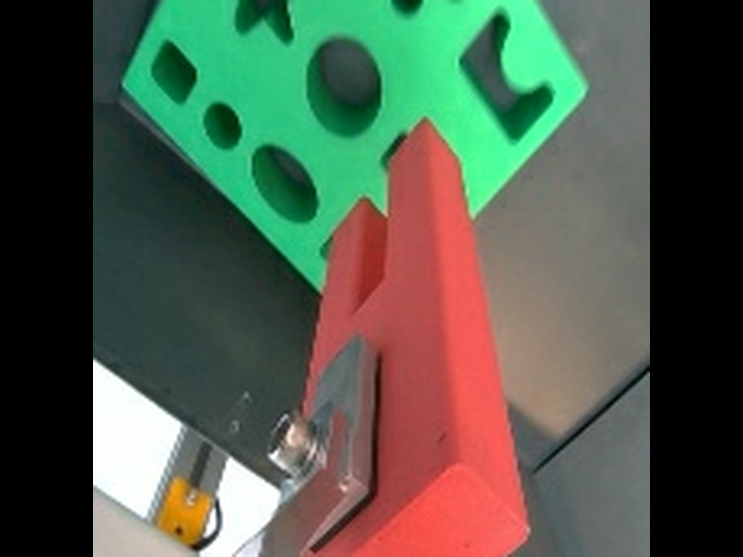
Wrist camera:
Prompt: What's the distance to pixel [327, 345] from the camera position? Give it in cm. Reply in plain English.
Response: Somewhere near 18.0 cm.

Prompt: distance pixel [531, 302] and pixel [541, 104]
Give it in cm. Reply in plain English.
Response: Just about 16.0 cm.

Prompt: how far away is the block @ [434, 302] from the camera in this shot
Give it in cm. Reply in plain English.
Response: Its depth is about 14.0 cm.

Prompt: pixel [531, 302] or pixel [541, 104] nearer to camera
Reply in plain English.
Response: The closer one is pixel [541, 104].

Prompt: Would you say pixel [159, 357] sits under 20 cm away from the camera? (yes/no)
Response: No

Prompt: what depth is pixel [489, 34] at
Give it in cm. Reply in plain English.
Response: Roughly 37.5 cm.

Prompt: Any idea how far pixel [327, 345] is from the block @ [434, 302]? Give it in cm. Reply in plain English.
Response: 5.3 cm or so.

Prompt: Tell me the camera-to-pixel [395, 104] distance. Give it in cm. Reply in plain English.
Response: 35.7 cm from the camera.

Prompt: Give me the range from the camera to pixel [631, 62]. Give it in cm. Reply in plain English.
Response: It's 37.4 cm away.

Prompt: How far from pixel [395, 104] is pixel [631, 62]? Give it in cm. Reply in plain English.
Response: That's roughly 18.5 cm.

